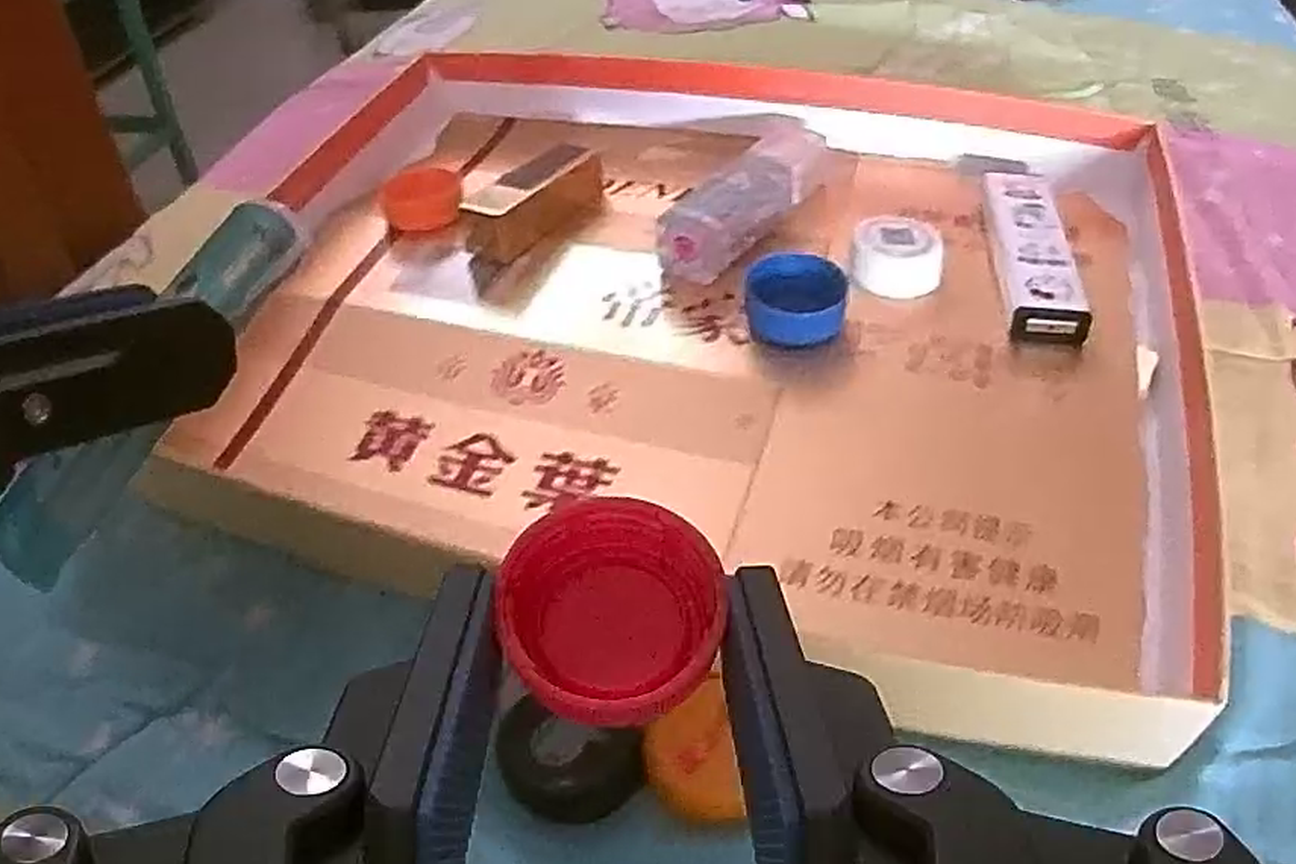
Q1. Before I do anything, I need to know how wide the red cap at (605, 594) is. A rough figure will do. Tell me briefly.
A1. Maybe 3 cm.

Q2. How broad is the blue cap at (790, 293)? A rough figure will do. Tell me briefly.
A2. The blue cap at (790, 293): about 3 cm.

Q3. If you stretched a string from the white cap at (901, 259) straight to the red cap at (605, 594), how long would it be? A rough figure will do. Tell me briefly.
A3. 18 cm or so.

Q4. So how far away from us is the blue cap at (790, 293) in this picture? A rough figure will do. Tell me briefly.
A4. Depth: 27 cm.

